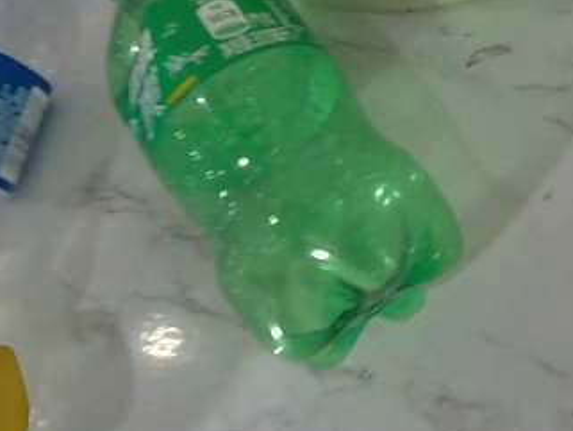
What lateral offset separates the green bottle at pixel (331, 229) from the gripper's fingertips (meters)? 0.008 m left
what's the forward distance to the green bottle at pixel (331, 229) from the fingertips along the tool axis
(in meters) 0.075 m
